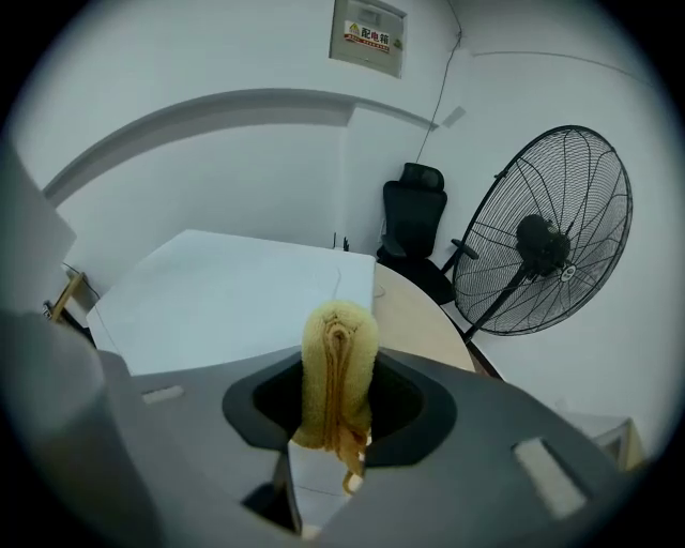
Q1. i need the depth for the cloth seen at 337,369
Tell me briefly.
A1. The camera is 78 mm from the cloth seen at 337,369.

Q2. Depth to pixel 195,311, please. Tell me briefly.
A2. The camera is 147 mm from pixel 195,311.

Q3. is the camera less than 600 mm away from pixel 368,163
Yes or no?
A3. no

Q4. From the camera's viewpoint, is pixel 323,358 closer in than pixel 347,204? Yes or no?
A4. yes

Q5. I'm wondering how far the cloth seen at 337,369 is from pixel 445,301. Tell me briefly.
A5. It's about 1124 mm.

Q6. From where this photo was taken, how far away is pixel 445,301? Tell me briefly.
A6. About 954 mm from the camera.

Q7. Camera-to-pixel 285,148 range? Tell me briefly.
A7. Maybe 798 mm.

